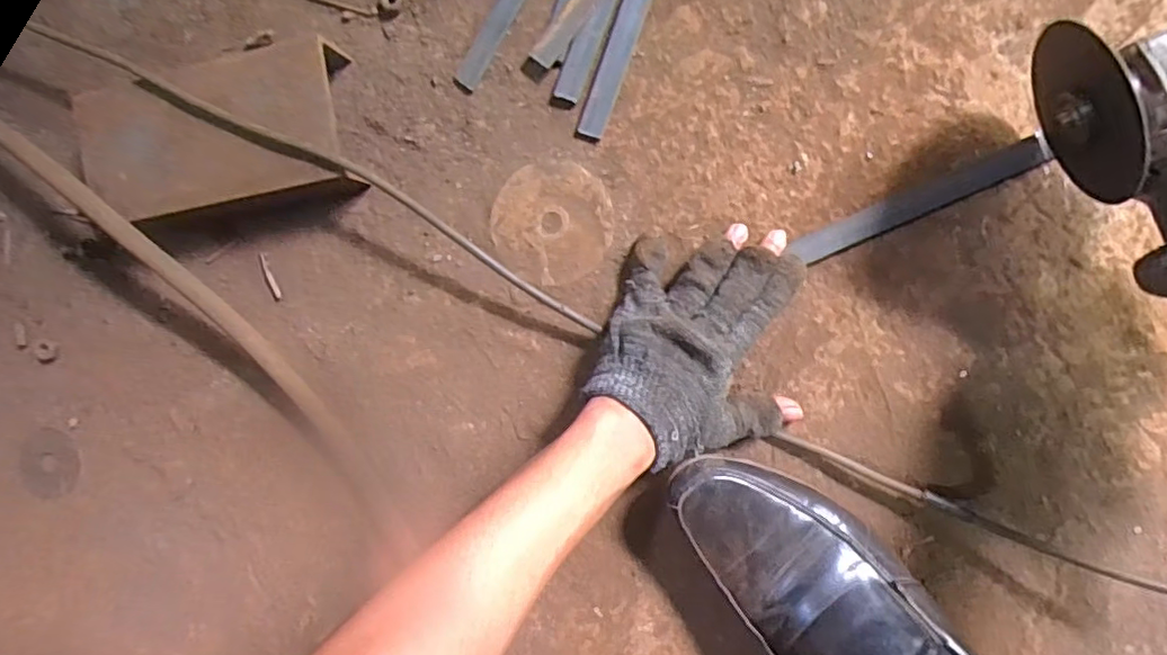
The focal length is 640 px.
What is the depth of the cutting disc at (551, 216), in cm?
46.9
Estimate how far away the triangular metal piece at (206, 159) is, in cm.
48.2
